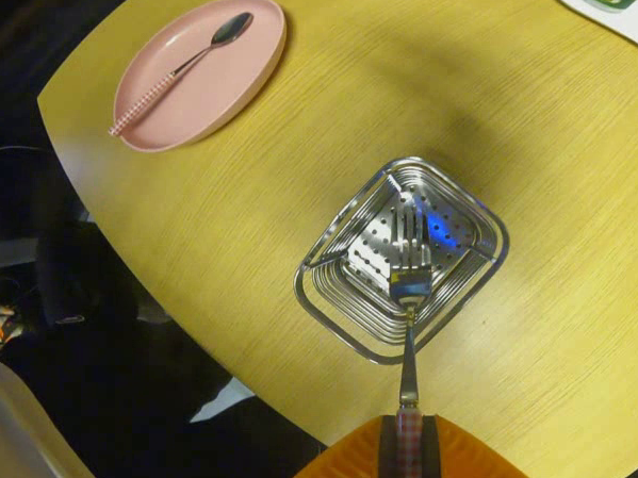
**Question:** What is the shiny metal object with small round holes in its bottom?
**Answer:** It is a metal basket, like a drainer or soap dish.

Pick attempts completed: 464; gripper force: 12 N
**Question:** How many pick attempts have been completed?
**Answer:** 464 pick attempts have been completed.

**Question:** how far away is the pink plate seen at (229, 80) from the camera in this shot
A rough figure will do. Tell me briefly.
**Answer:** It's roughly 30 cm from the lens.

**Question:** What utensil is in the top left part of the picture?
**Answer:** It is a spoon with a checkered handle.

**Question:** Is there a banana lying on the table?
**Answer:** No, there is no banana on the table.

